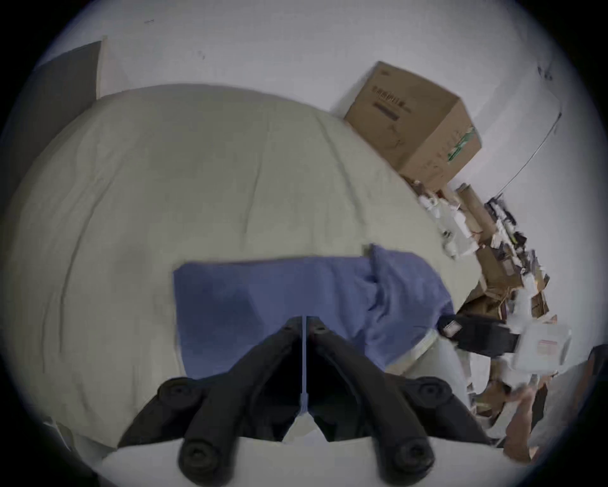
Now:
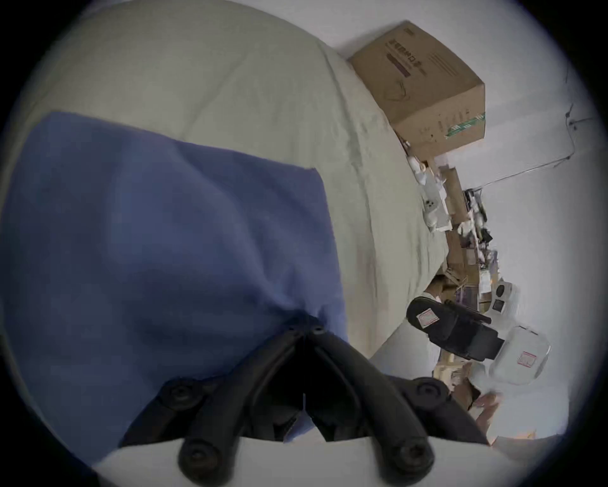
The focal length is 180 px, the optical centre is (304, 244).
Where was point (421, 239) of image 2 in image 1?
[441, 271]
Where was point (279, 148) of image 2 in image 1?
[303, 238]
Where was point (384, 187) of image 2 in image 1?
[393, 239]
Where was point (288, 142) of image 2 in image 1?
[309, 232]
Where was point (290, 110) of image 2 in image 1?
[306, 204]
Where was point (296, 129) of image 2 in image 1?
[313, 218]
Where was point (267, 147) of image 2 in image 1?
[296, 239]
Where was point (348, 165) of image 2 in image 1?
[356, 233]
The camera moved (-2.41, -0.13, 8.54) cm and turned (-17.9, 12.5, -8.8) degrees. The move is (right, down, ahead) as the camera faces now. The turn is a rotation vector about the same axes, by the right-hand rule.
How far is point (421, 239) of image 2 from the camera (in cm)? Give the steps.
Same point in image 1: (441, 271)
Lens distortion: too large to triangulate
Depth ≈ 40.4 cm
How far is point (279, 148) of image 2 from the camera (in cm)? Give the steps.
Same point in image 1: (303, 238)
Lens distortion: too large to triangulate
Depth ≈ 15.2 cm
